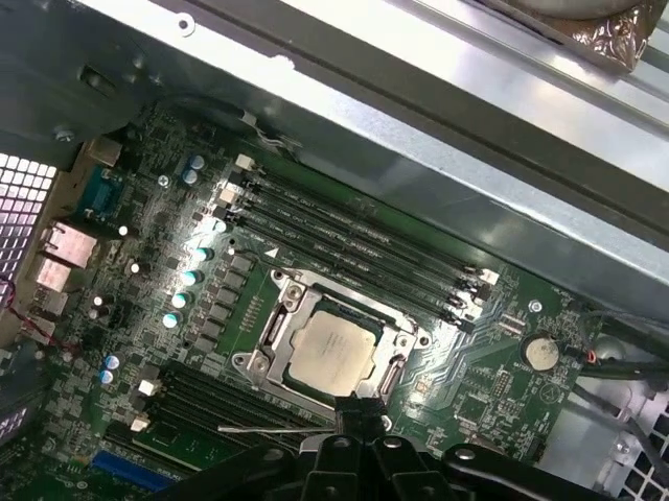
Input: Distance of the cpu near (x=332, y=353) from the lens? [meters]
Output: Somewhere near 0.241m.
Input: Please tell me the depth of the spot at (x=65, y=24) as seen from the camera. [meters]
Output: 0.131m from the camera.
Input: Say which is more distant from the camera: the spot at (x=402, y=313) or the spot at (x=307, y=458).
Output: The spot at (x=402, y=313).
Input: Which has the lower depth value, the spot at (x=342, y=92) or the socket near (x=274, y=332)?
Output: The nearer one is the spot at (x=342, y=92).
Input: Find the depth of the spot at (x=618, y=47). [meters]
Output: Looks like 0.259m.
